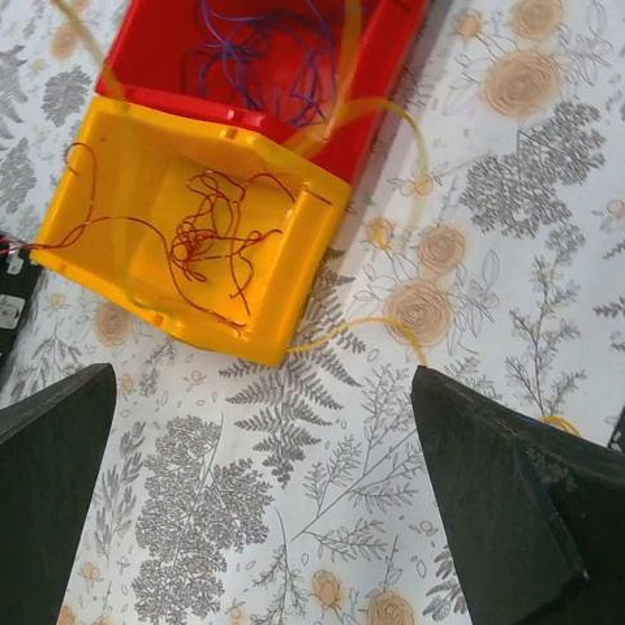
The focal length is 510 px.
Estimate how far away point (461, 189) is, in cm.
30.3
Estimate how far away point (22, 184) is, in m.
0.483
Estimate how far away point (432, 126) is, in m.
0.315
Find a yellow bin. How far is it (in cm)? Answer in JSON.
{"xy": [146, 150], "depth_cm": 37.7}
